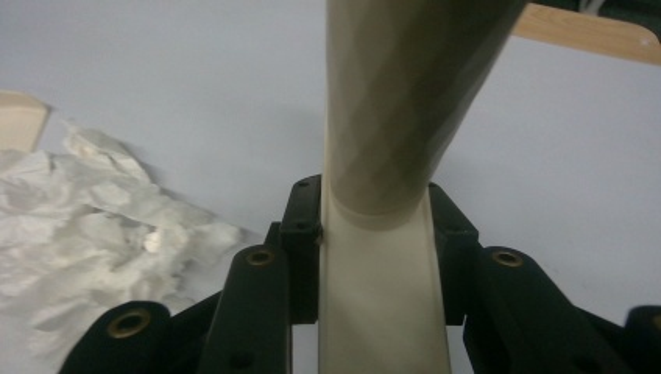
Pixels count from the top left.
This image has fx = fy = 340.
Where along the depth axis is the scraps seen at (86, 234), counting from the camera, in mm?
155 mm
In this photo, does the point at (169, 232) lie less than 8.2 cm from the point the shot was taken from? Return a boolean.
False
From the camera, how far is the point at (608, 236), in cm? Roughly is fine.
19 cm
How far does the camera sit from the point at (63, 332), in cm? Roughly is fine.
13 cm
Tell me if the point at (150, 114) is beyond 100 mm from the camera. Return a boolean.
True
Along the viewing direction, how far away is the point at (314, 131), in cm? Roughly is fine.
23 cm
